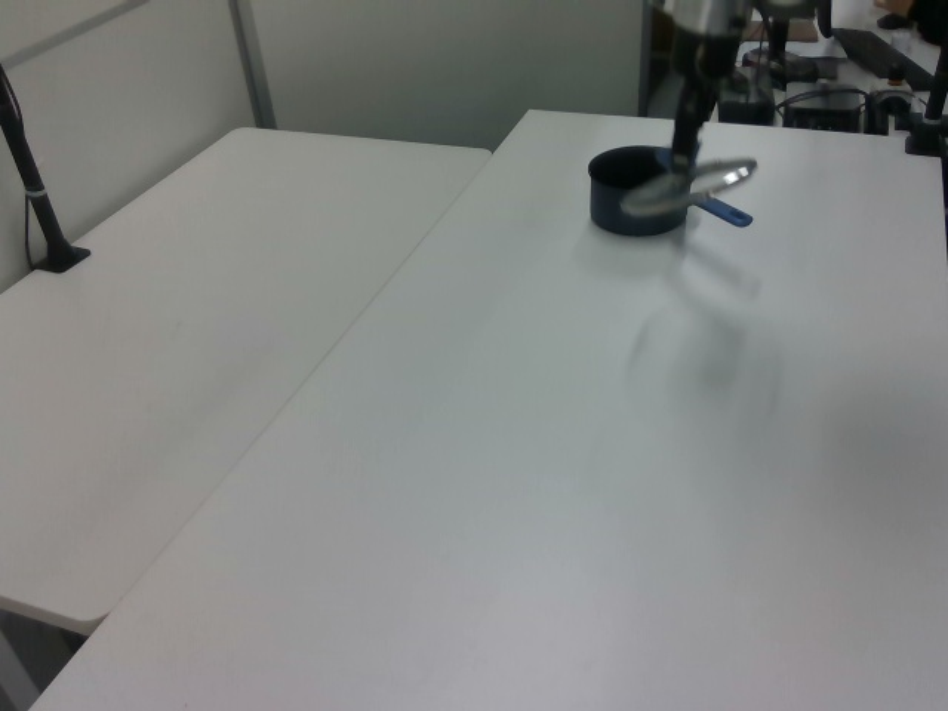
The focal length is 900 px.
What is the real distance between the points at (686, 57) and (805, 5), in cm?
18.1
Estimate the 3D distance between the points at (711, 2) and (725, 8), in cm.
1.6
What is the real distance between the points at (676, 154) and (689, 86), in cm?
8.8
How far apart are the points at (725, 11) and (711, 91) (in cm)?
12.0
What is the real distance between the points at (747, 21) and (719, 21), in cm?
4.0
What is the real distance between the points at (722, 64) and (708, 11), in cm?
6.8
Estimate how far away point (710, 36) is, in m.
1.008
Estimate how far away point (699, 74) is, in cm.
103.0
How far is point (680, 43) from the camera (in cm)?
102.7
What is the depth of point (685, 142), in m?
1.071
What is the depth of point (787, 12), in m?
0.872
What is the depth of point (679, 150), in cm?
107.1
